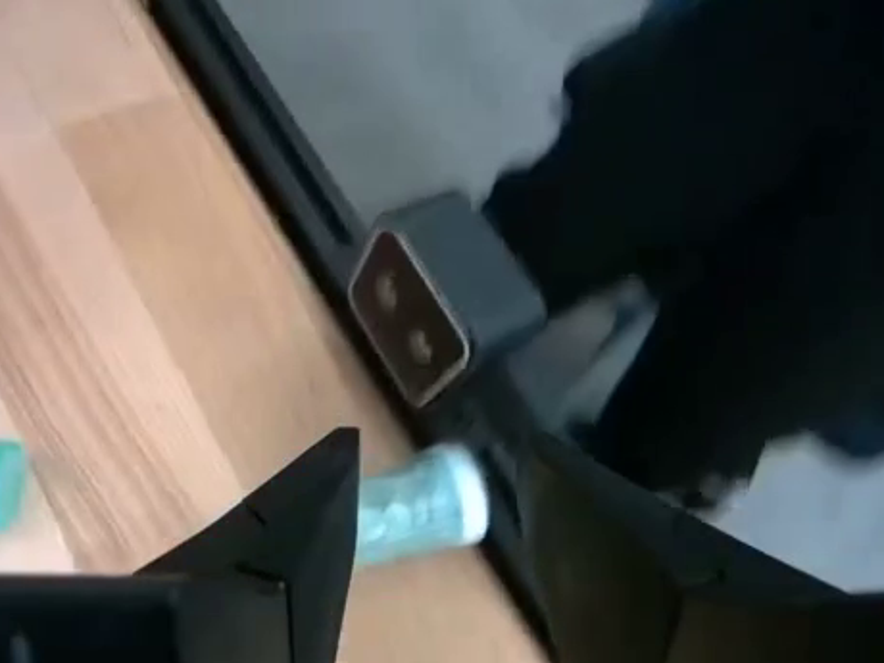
How far should the end effector advance along its axis to be level with the pale teal bottle at (419, 504) (millimeters)?
44 mm
I'd like to know the vertical offset, gripper frame, from my fingers' line to the pale teal bottle at (419, 504). Give it in millimeters.
38 mm down
